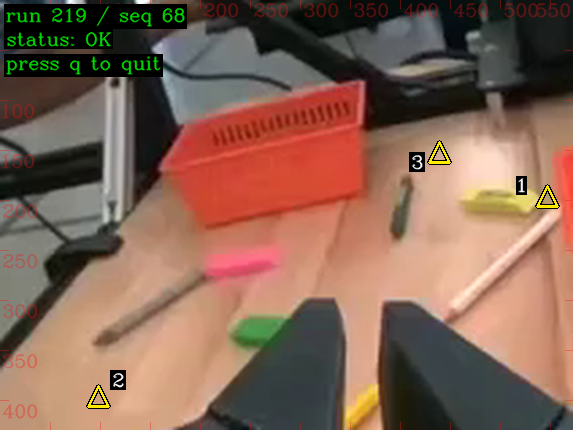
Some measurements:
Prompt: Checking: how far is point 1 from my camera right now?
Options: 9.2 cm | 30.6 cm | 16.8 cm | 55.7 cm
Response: 55.7 cm

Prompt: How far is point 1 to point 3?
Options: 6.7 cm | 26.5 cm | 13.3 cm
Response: 13.3 cm

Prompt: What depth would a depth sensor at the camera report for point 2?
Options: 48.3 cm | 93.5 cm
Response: 48.3 cm

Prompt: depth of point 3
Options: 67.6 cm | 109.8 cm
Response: 67.6 cm

